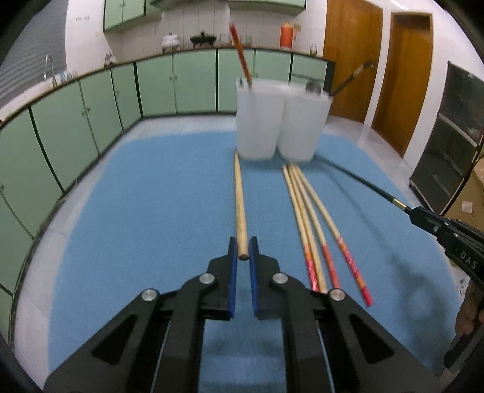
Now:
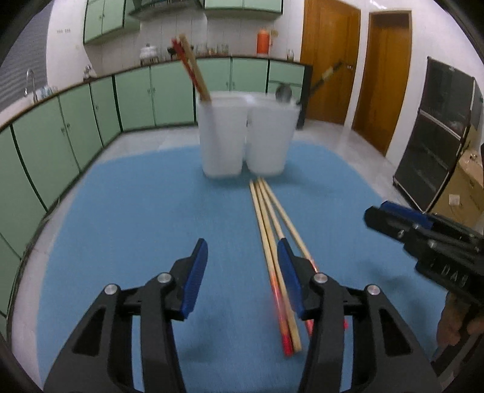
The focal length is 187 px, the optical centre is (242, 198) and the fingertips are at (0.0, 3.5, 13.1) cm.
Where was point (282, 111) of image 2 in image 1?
[315, 101]
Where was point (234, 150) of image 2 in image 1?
[269, 134]
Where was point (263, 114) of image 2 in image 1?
[298, 103]
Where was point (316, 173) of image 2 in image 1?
[342, 164]
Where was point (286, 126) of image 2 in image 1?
[319, 116]
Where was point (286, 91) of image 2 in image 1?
[317, 84]
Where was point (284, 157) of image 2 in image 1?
[314, 145]
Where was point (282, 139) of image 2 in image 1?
[314, 128]
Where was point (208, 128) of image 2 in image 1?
[246, 112]
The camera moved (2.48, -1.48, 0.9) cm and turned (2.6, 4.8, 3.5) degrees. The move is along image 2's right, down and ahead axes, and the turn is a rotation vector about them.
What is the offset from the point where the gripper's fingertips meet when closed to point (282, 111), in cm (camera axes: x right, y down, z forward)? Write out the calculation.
Match in image 1: (315, 101)
Lens distortion: too large to triangulate
Depth ≈ 23.6 cm
Right of the camera ≈ 5.5 cm
Down from the camera ≈ -12.3 cm
Offset = (right, down, depth) - fingertips = (5.5, -12.3, 23.6) - (0.0, 3.5, 13.1) = (5.5, -15.8, 10.5) cm
Between the fingers? no
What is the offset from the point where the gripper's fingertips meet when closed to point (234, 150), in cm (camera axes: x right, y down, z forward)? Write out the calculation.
Match in image 1: (269, 134)
Lens distortion: too large to triangulate
Depth ≈ 27.4 cm
Right of the camera ≈ -1.3 cm
Down from the camera ≈ -7.3 cm
Offset = (right, down, depth) - fingertips = (-1.3, -7.3, 27.4) - (0.0, 3.5, 13.1) = (-1.3, -10.8, 14.3) cm
Between the fingers? no
